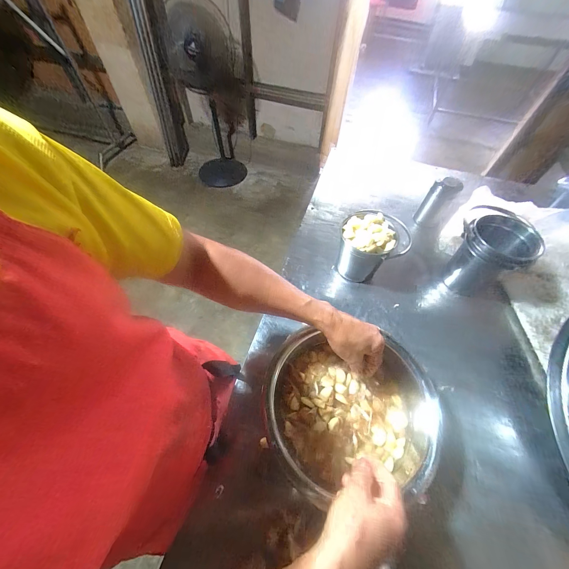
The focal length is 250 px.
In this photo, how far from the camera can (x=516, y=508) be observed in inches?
17.08

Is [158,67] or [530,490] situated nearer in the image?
[530,490]

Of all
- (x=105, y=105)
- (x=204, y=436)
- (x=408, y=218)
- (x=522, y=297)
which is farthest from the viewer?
(x=105, y=105)

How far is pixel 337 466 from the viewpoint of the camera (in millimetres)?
409

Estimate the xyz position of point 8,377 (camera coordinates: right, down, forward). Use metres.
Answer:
(-0.155, 0.052, 0.140)

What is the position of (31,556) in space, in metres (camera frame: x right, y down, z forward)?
(-0.136, 0.146, 0.135)

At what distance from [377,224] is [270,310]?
1.162 feet

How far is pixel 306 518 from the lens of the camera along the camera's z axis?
40.0cm

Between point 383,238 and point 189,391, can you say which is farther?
point 383,238

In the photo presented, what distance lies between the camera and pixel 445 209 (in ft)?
2.462

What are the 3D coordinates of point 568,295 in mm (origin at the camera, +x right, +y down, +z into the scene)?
(735, 27, 647)

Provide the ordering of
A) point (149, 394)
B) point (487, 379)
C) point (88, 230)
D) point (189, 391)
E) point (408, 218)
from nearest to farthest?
1. point (88, 230)
2. point (149, 394)
3. point (189, 391)
4. point (487, 379)
5. point (408, 218)

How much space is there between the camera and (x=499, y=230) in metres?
0.595

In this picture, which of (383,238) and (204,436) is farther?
(383,238)

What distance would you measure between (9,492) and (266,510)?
15.79 inches

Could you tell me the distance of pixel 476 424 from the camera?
505mm

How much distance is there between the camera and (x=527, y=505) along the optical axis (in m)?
0.436

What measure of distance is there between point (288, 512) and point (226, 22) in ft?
6.228

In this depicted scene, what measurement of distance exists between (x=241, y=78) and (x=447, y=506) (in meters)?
2.066

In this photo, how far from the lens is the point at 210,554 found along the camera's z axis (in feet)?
1.236

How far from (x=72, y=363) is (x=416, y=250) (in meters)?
0.812

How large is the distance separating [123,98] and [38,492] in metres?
2.477

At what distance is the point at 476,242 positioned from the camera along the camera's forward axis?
560 millimetres
